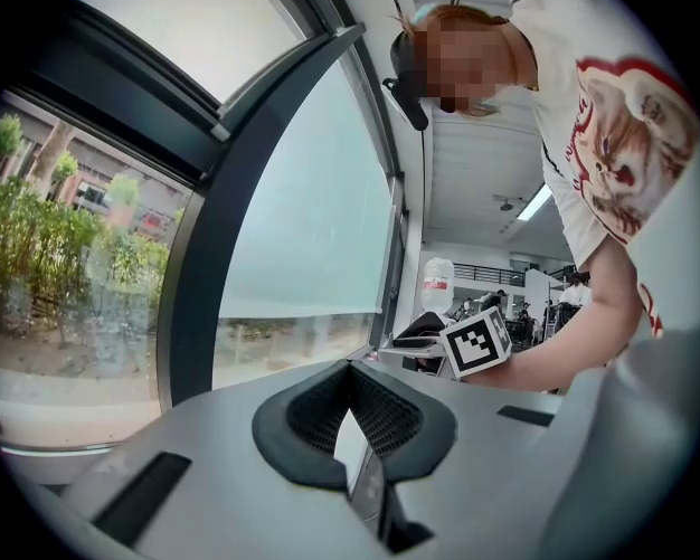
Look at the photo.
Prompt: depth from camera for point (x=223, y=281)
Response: Its depth is about 24.8 centimetres.

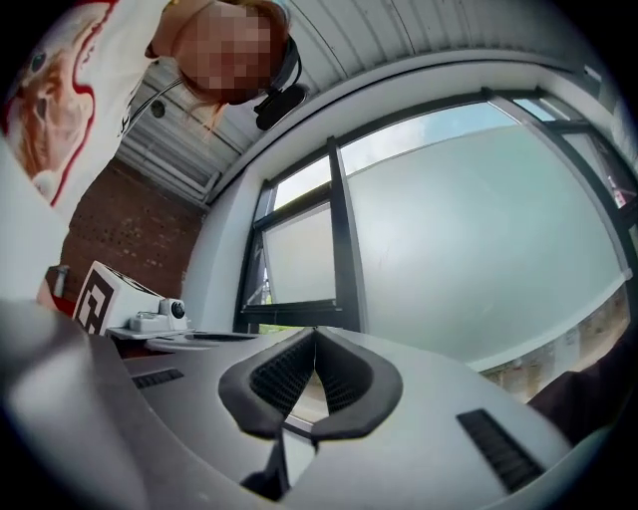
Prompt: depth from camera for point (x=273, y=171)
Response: Its depth is about 166.0 centimetres.

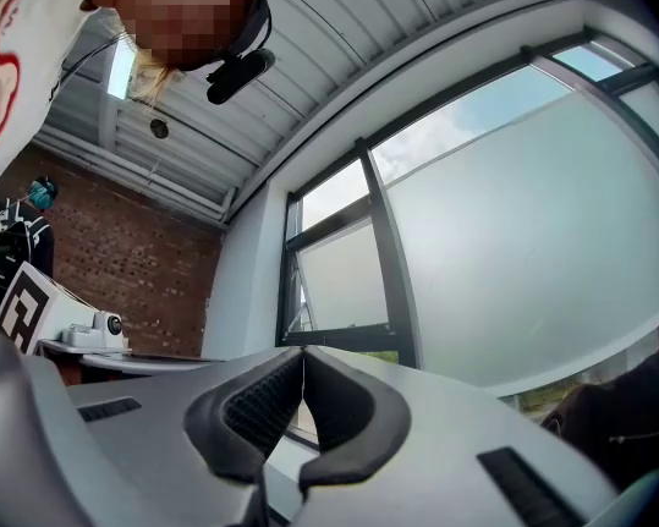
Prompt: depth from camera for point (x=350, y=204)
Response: Its depth is about 131.1 centimetres.

